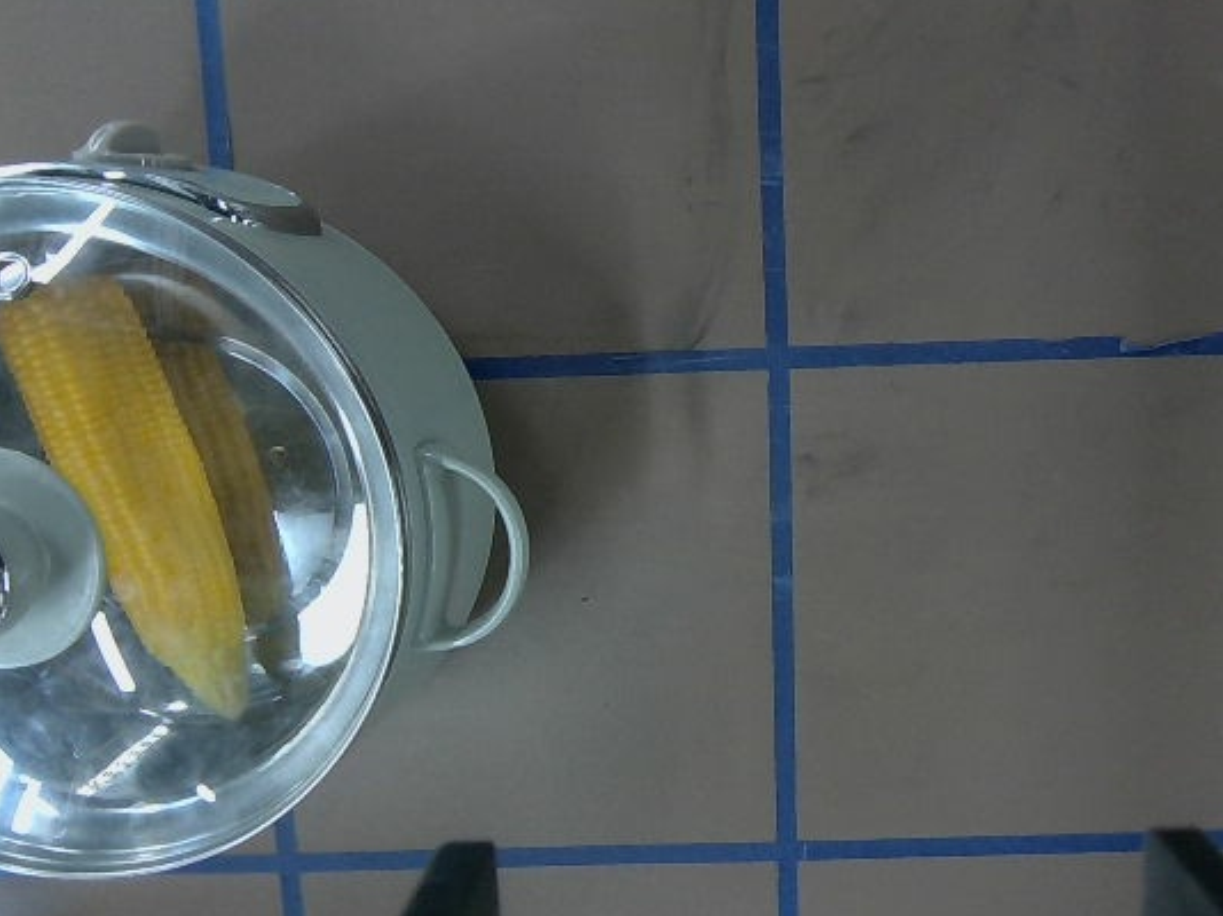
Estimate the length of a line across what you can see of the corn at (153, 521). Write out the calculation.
True size ≈ 16.9 cm
Edges: (48, 287), (239, 711)
Size in pixels = √((239 − 48)² + (711 − 287)²) = 465 px
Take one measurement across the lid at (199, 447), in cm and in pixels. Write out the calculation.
True size ≈ 21.9 cm
Edges: (199, 220), (199, 855)
Size in pixels = 855 − 220 = 635 px
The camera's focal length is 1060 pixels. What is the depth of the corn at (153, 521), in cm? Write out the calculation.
Distance = focal length × true size ÷ size in pixels = 1060 × 16.9 ÷ 465 = 38.5 cm
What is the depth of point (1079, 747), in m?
0.503
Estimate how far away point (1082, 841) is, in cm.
51.0
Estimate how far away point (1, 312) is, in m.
0.383
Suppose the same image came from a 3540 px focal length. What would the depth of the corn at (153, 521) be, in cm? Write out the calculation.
Distance = focal length × true size ÷ size in pixels = 3540 × 16.9 ÷ 465 = 128.7 cm
